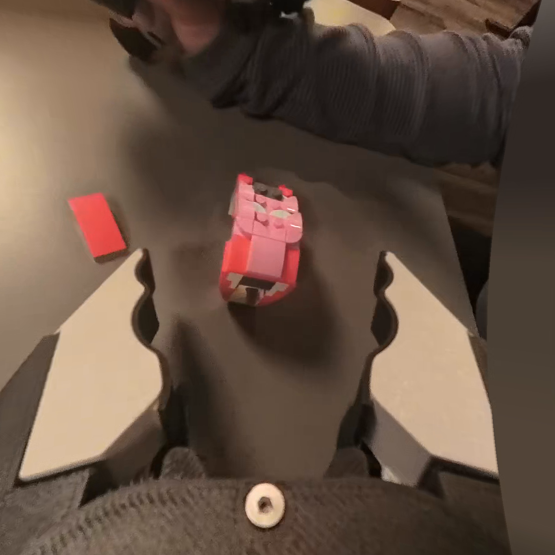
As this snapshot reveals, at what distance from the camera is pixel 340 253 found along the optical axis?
0.724ft

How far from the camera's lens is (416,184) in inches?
11.19

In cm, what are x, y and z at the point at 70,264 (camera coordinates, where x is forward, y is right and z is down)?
(15.6, -10.1, -0.6)

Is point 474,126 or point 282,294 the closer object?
point 282,294

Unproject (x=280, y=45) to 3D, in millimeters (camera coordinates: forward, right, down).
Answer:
(210, 2, -147)

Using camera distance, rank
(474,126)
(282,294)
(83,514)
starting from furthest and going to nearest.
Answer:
(474,126)
(282,294)
(83,514)

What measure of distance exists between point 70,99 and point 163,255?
0.117 m

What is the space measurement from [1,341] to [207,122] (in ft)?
0.583

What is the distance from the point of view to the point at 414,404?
7.0 cm

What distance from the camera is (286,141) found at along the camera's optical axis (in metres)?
0.248

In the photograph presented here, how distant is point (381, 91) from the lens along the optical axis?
0.233 meters

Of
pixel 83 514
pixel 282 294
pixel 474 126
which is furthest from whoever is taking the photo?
pixel 474 126

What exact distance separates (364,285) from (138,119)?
0.180 m

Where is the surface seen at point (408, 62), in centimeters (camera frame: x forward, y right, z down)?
(23.1, 9.0, -14.8)

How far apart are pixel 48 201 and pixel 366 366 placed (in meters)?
0.175

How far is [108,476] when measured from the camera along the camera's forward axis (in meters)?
0.059

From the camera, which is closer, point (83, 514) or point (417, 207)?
point (83, 514)

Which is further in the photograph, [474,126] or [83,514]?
[474,126]

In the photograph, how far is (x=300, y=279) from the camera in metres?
0.200

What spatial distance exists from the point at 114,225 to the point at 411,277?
14.3 cm

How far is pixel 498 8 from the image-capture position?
2.878 m

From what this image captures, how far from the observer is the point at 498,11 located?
284.6cm

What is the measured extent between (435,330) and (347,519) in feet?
0.188
